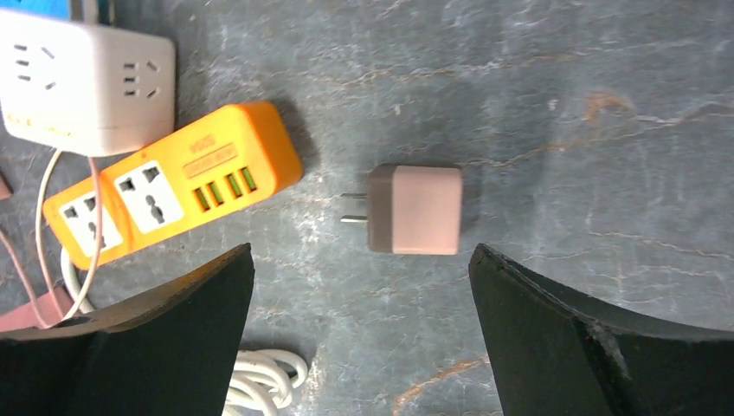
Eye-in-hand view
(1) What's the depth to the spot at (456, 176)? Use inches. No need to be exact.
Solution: Approximately 7 in.
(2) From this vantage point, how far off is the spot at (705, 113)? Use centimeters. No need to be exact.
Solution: That's 16 cm.
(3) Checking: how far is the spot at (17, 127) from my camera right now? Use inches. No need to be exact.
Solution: About 7 in from the camera.
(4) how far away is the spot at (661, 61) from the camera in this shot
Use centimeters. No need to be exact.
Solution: 16 cm.
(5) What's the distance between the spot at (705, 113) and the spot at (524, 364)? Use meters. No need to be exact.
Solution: Approximately 0.15 m.
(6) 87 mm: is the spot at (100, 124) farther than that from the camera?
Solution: Yes
